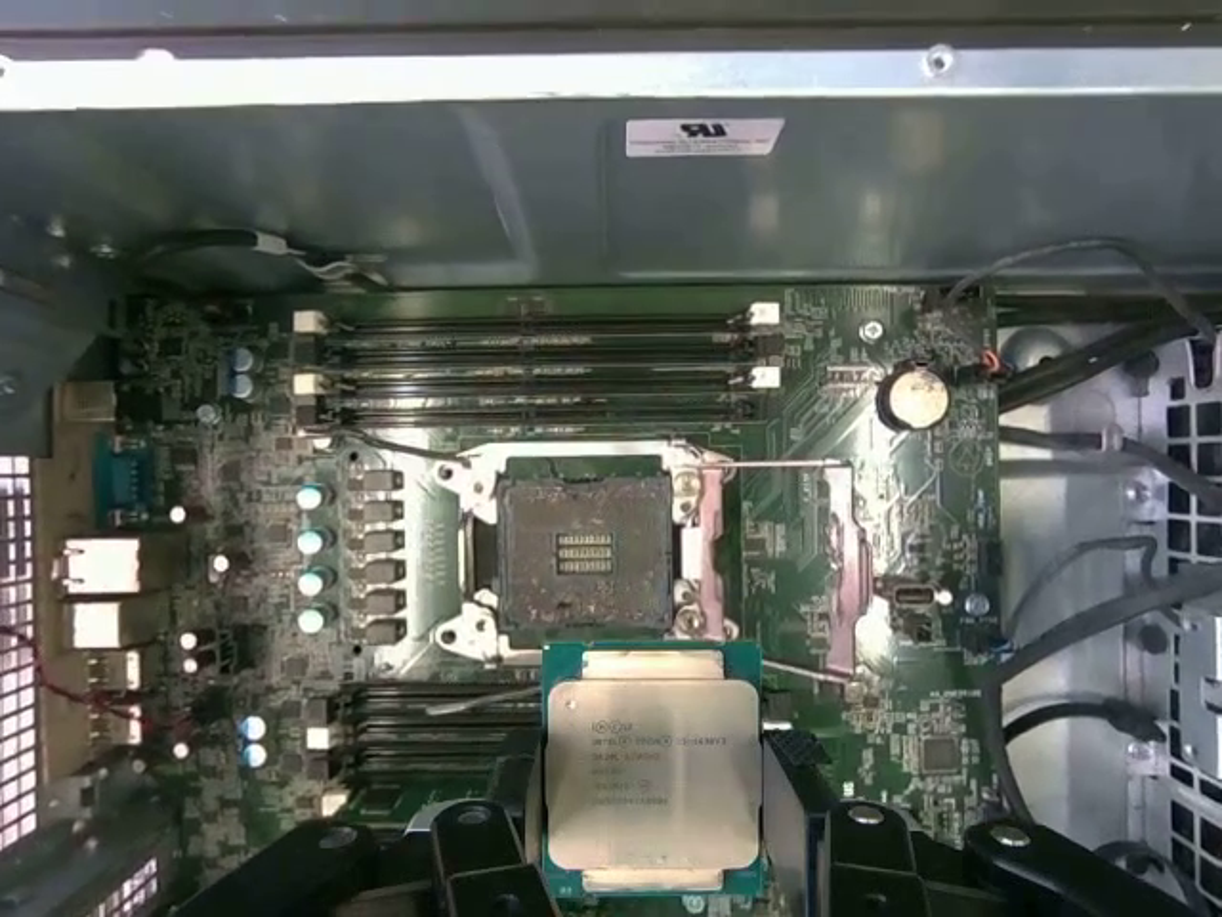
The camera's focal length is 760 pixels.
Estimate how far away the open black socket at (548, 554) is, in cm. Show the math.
True span ≈ 7.1 cm
Endpoints: (466, 560), (675, 547)
Apparent span = √((675 − 466)² + (560 − 547)²) = 209 px
Distance = focal length × true span / apparent span = 760 × 7.1 / 209 = 25.8 cm
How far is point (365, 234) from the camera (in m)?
0.217
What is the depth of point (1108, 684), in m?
0.274
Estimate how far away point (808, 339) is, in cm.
26.1
